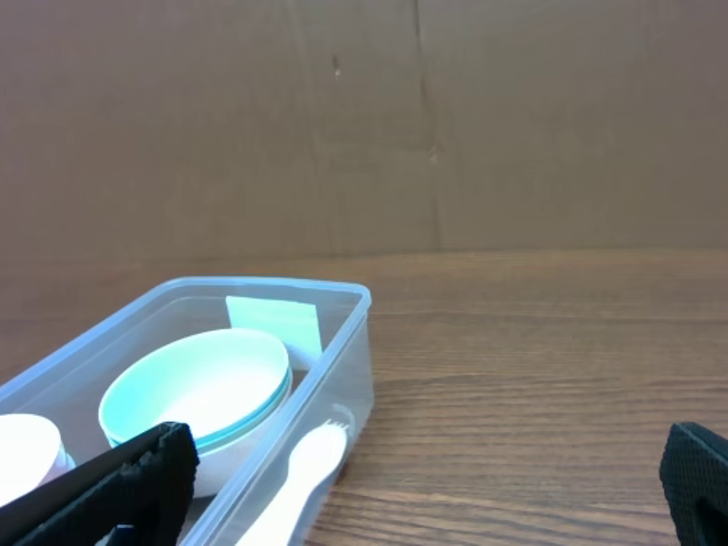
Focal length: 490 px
Q: How far to go forward till I'm level with the white fork?
A. 17.3 centimeters B. 26.9 centimeters C. 11.1 centimeters D. 7.2 centimeters
A: A. 17.3 centimeters
Q: Robot, is the container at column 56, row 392 under 20 centimeters from your finger tips?
A. No B. Yes
A: A. No
Q: quick one: wrist camera frame, up or down for the fingers to point at the white fork
A. down B. up
A: A. down
Q: What lateral offset do the fingertips have to make up to be aligned with the white fork?
A. right: 7.1 centimeters B. left: 7.1 centimeters
A: B. left: 7.1 centimeters
